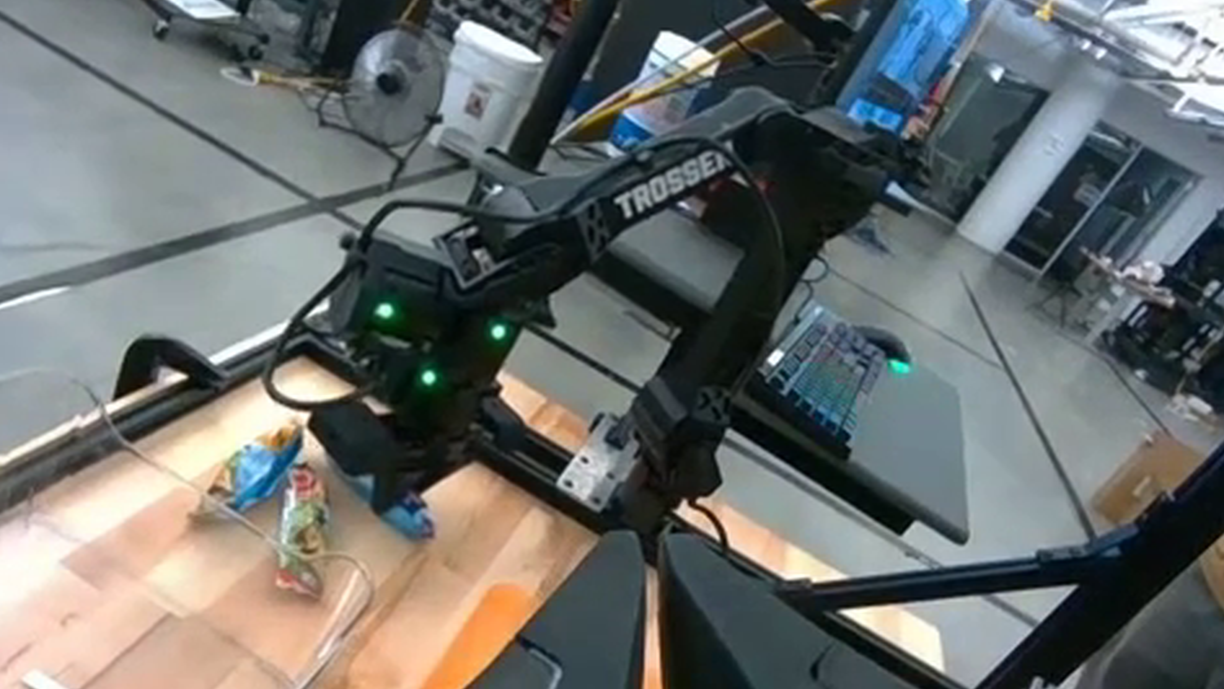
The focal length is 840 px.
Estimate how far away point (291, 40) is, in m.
4.150
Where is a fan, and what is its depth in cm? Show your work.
Position in the image: (397, 79)
Edge pixels: (376, 140), (415, 30)
Span in the image = √((415 - 376)² + (140 - 30)²) = 117 px
True span ≈ 50.6 cm
Depth = focal length · true span / span in the image = 840 · 50.6 / 117 = 363.3 cm
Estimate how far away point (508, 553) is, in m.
0.713
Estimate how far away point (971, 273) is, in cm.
527.5
